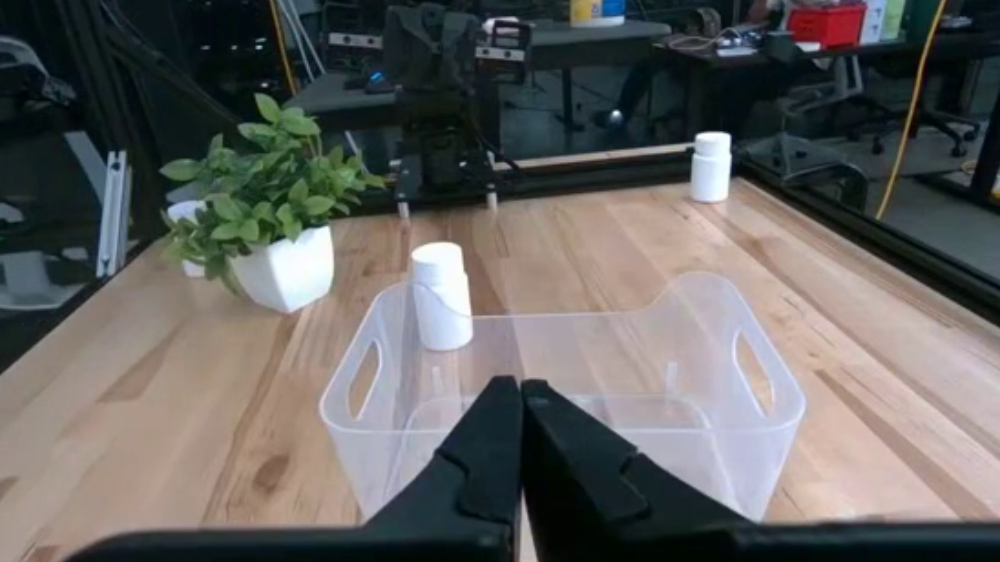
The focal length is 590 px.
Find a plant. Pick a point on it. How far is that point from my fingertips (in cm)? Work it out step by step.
Where the fingertips would meet: at (528, 400), depth ≈ 10.9 cm
Plant: at (274, 188), depth ≈ 45.2 cm
Forward = object depth − fingertip depth = 45.2 − 10.9 = 34.3 cm
Right of the fingertips ≈ -16.1 cm
Down from the fingertips ≈ -10.3 cm
Distance = √(forward² + right² + down²) = √(34.3² + (-16.1)² + (-10.3)²) = 39.3 cm
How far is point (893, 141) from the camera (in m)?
2.979
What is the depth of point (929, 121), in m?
3.117
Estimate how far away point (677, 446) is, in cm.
22.7
